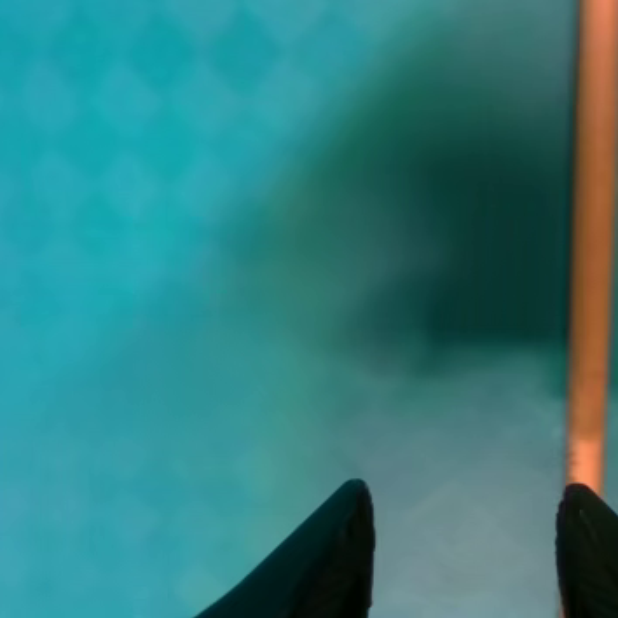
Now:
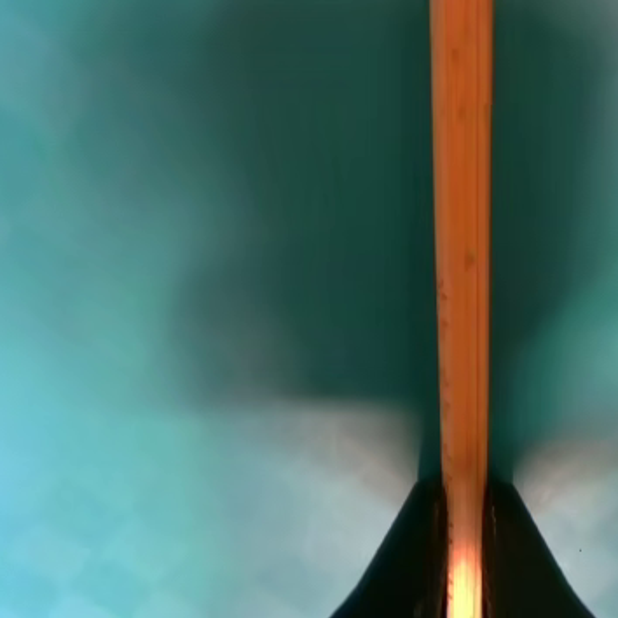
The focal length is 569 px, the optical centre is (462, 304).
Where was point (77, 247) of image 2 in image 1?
[356, 383]
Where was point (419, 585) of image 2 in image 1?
on the gripper
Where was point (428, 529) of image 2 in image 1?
on the gripper
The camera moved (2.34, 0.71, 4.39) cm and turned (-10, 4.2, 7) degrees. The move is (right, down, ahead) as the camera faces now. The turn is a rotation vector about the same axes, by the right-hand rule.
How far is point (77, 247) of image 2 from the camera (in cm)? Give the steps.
In image 1: (356, 383)
Lens distortion: small
With the camera's turn undone = (356, 383) rotated by (10, -4.2, -7) degrees = (318, 299)
Parallax in x = 318 - 77 = 241 px
Pixels from centre = 318 - 462 = -144 px
Depth = (focal length * move right - pixels from centre * move ahead) / parallax = (569 * 2.34 - (-144) * 4.39) / 241 = (1331.46 - (-632.16)) / 241 = 1963.62 / 241 = 8.1 cm
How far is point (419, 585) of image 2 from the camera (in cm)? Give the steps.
In image 1: it moves with the camera, so can't triangulate
Depth ≈ 6.5 cm
